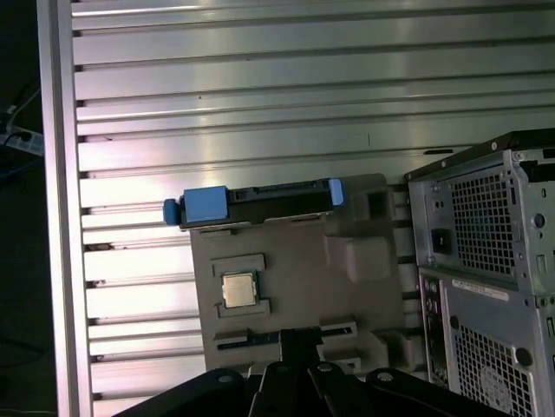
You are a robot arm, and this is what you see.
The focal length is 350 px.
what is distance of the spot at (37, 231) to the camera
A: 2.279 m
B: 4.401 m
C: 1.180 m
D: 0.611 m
C: 1.180 m
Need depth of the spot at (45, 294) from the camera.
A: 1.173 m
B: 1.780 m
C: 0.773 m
A: 1.173 m
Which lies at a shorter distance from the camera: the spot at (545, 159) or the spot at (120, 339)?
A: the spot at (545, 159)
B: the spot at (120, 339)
A: the spot at (545, 159)
